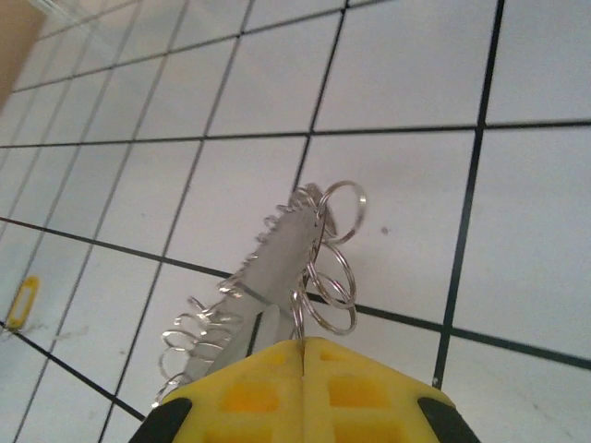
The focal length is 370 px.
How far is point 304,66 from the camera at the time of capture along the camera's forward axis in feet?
0.848

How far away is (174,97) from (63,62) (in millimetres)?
303

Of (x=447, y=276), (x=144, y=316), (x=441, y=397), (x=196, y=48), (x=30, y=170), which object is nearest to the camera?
(x=441, y=397)

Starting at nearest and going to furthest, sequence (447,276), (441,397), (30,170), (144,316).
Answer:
(441,397), (447,276), (144,316), (30,170)

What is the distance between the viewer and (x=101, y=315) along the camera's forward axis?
0.286m

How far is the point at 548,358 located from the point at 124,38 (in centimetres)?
50.3

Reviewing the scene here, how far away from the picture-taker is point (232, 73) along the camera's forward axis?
0.300m

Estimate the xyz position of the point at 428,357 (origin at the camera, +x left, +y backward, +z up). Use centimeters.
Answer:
(-5.8, -15.9, -5.8)

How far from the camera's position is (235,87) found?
291 millimetres

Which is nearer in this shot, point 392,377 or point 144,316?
point 392,377

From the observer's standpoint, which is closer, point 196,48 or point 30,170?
point 196,48

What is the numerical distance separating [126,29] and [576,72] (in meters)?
0.462

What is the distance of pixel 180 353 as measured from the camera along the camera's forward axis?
231 millimetres

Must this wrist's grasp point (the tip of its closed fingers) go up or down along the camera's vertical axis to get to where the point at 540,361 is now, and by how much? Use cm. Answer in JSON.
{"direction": "down", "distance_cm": 1.8}

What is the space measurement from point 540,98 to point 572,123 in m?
0.019

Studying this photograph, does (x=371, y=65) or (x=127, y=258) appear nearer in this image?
(x=371, y=65)

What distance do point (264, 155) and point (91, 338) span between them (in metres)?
0.196

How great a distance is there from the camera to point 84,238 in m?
0.334

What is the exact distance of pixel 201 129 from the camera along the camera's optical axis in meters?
0.296

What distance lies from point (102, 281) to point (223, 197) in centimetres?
13.3

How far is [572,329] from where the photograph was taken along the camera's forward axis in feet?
0.450

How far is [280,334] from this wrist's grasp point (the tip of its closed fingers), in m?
0.110

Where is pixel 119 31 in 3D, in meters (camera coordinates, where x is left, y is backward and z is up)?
(0.217, -0.446, 0.239)

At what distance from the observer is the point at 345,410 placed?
6.1 cm

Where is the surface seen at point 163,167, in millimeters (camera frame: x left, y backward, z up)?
(110, -306, 49)

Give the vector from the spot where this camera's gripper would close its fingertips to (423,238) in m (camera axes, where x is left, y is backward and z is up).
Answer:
(-0.060, -0.084, 0.028)

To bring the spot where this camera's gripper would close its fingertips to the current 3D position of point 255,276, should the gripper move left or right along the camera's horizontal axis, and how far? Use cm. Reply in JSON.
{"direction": "left", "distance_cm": 2.5}
